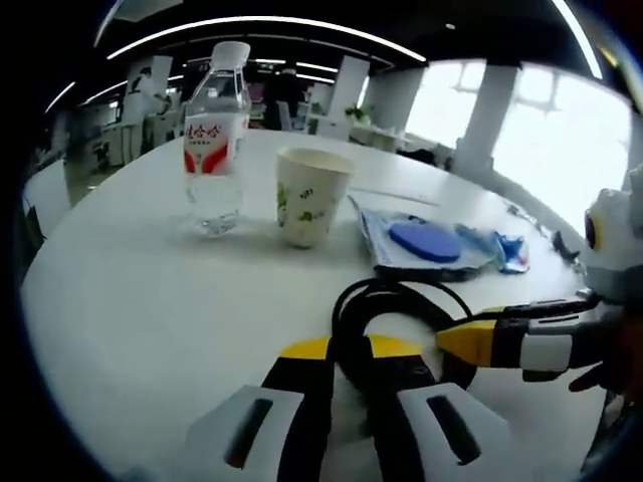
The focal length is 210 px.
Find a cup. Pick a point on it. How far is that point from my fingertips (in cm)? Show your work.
Where the fingertips would meet: pixel (339, 329), depth ≈ 12.4 cm
Cup: pixel (313, 176), depth ≈ 15.2 cm
Ahead = object depth - fingertip depth = 15.2 - 12.4 = 2.8 cm
Right of the fingertips ≈ -1.9 cm
Down from the fingertips ≈ -10.3 cm
Distance = sqrt(ahead^2 + right^2 + down^2) = sqrt(2.8^2 + (-1.9)^2 + (-10.3)^2) = 10.8 cm
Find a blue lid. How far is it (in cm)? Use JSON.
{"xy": [434, 243], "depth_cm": 25.0}
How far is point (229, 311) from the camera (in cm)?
12.6
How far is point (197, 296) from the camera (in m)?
0.125
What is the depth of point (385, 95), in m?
4.472
